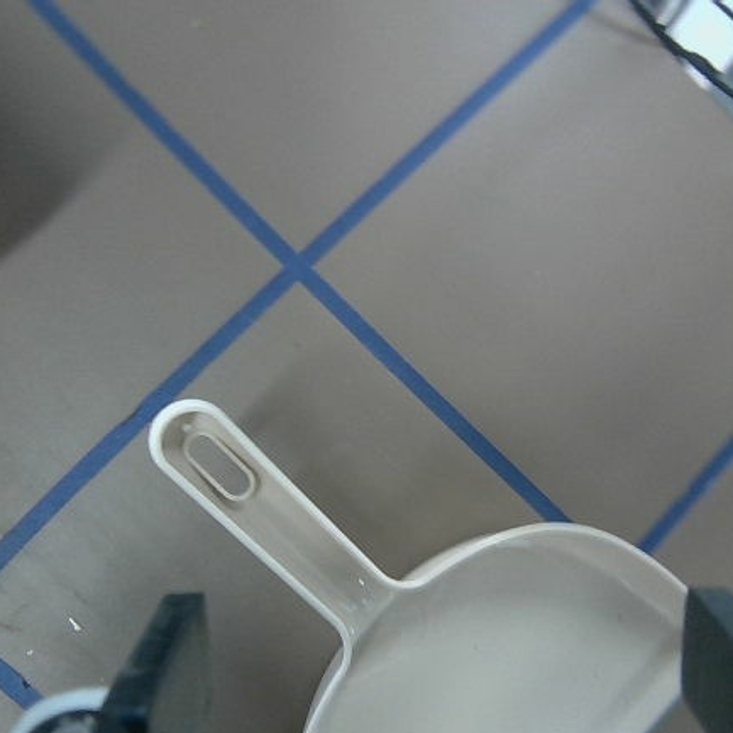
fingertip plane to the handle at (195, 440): 0.23 metres
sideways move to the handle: Left by 0.11 metres
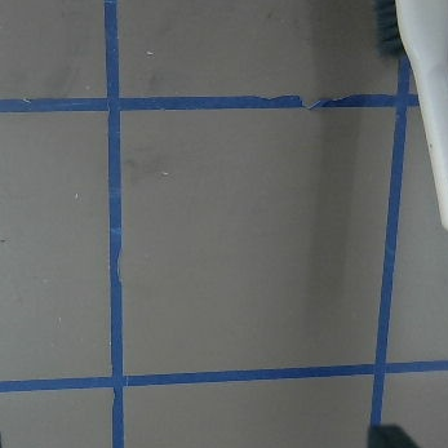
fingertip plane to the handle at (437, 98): 0.28 metres
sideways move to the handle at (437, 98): Right by 0.20 metres
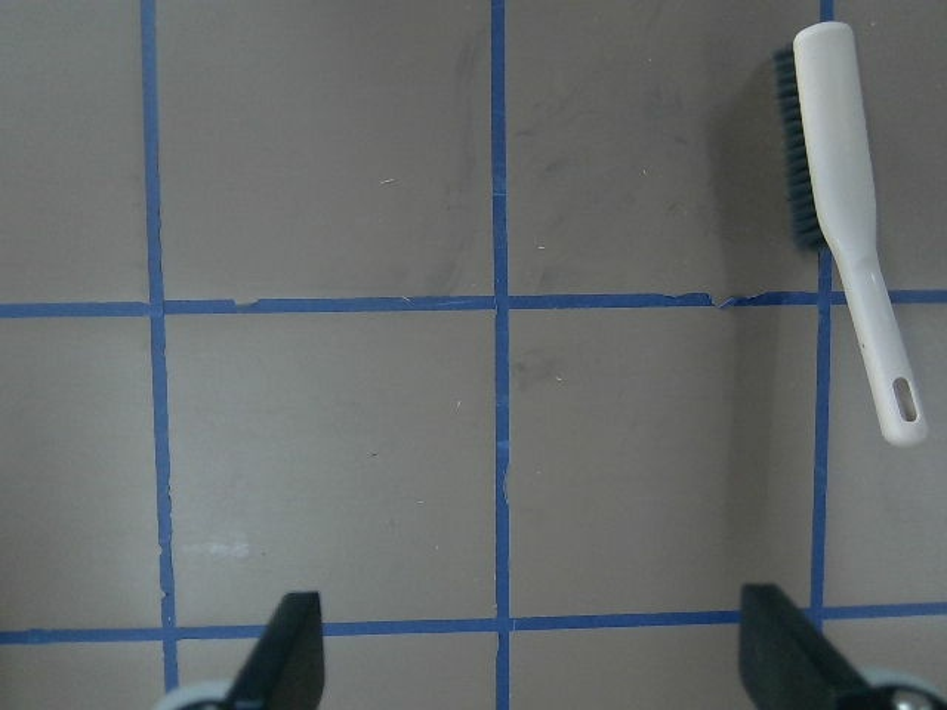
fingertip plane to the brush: 0.30 metres
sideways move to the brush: Right by 0.20 metres
